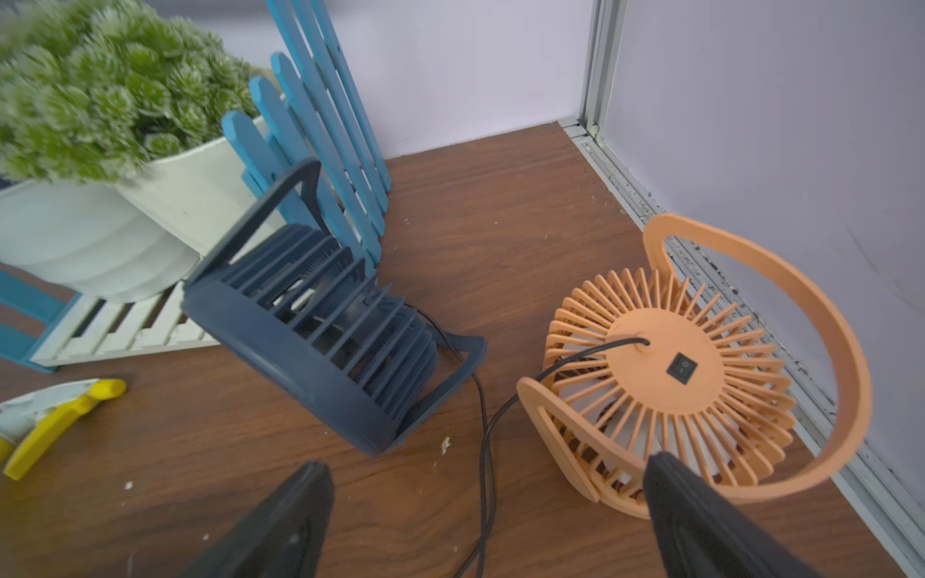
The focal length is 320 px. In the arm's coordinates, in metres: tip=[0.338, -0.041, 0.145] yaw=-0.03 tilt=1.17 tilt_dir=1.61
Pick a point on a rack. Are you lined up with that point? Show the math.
Rack: pixel (320, 125)
Going straight down, the gripper lands at: (513, 529)
Offset right in the image ≈ -0.122 m
Offset up in the image ≈ 0.226 m
Image right, in the arm's axes = (cos(yaw), sin(yaw)) = (cos(-0.03), sin(-0.03)) = (1.000, -0.030)
Image up, in the arm's axes = (-sin(yaw), cos(yaw)) = (0.030, 1.000)
Move = offset right * image right + offset up * image up = -0.122 * (1.000, -0.030) + 0.226 * (0.030, 1.000) = (-0.115, 0.230) m
New position = tip + move = (0.338, -0.041) + (-0.115, 0.230) = (0.223, 0.189) m
Length of the move = sqrt((-0.115)^2 + 0.230^2) = 0.257 m
Lined up (within 0.02 m)? 0.257 >= 0.02, so no
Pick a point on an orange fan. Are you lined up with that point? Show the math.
Orange fan: pixel (667, 371)
Going straight down, the gripper lands at: (513, 529)
Offset right in the image ≈ 0.088 m
Offset up in the image ≈ 0.057 m
Image right, in the arm's axes = (cos(yaw), sin(yaw)) = (cos(-0.03), sin(-0.03)) = (1.000, -0.030)
Image up, in the arm's axes = (-sin(yaw), cos(yaw)) = (0.030, 1.000)
Move = offset right * image right + offset up * image up = 0.088 * (1.000, -0.030) + 0.057 * (0.030, 1.000) = (0.090, 0.054) m
New position = tip + move = (0.338, -0.041) + (0.090, 0.054) = (0.428, 0.013) m
Length of the move = sqrt(0.090^2 + 0.054^2) = 0.105 m
Lined up (within 0.02 m)? 0.105 >= 0.02, so no
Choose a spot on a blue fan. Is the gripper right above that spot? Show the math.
Blue fan: pixel (324, 340)
Going straight down, the gripper lands at: (513, 529)
Offset right in the image ≈ -0.078 m
Offset up in the image ≈ 0.060 m
Image right, in the arm's axes = (cos(yaw), sin(yaw)) = (cos(-0.03), sin(-0.03)) = (1.000, -0.030)
Image up, in the arm's axes = (-sin(yaw), cos(yaw)) = (0.030, 1.000)
Move = offset right * image right + offset up * image up = -0.078 * (1.000, -0.030) + 0.060 * (0.030, 1.000) = (-0.076, 0.062) m
New position = tip + move = (0.338, -0.041) + (-0.076, 0.062) = (0.262, 0.021) m
Length of the move = sqrt((-0.076)^2 + 0.062^2) = 0.098 m
Lined up (within 0.02 m)? 0.098 >= 0.02, so no
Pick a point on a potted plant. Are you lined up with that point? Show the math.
Potted plant: pixel (99, 85)
Going straight down, the gripper lands at: (513, 529)
Offset right in the image ≈ -0.193 m
Offset up in the image ≈ 0.164 m
Image right, in the arm's axes = (cos(yaw), sin(yaw)) = (cos(-0.03), sin(-0.03)) = (1.000, -0.030)
Image up, in the arm's axes = (-sin(yaw), cos(yaw)) = (0.030, 1.000)
Move = offset right * image right + offset up * image up = -0.193 * (1.000, -0.030) + 0.164 * (0.030, 1.000) = (-0.188, 0.170) m
New position = tip + move = (0.338, -0.041) + (-0.188, 0.170) = (0.150, 0.129) m
Length of the move = sqrt((-0.188)^2 + 0.170^2) = 0.253 m
Lined up (within 0.02 m)? 0.253 >= 0.02, so no
